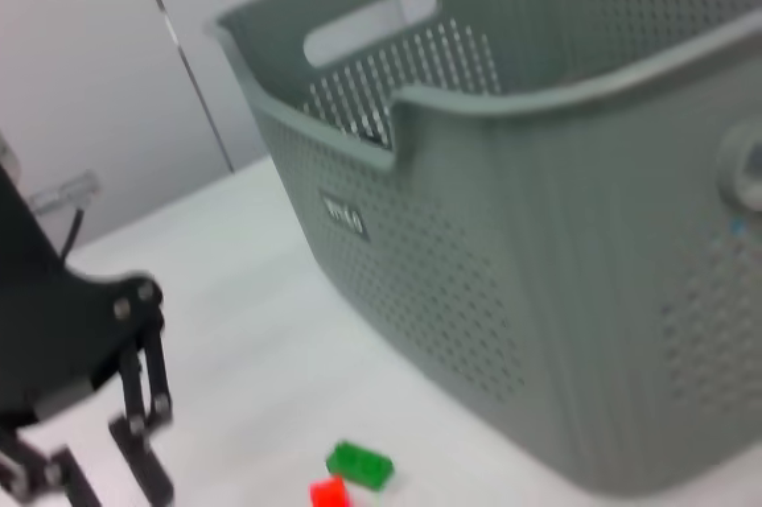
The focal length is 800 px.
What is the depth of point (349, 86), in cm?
58.3
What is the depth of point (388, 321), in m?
0.440
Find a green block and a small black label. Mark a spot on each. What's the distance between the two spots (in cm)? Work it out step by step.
Green block: at (363, 468), depth ≈ 38.5 cm
Small black label: at (344, 213), depth ≈ 41.7 cm
Gap in the image plane ≈ 12.2 cm
Depth gap = 41.7 - 38.5 = 3.2 cm
Distance = √(gap in the image plane² + depth gap²) = √(12.2² + 3.2²) = 12.6 cm
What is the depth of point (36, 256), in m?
0.351
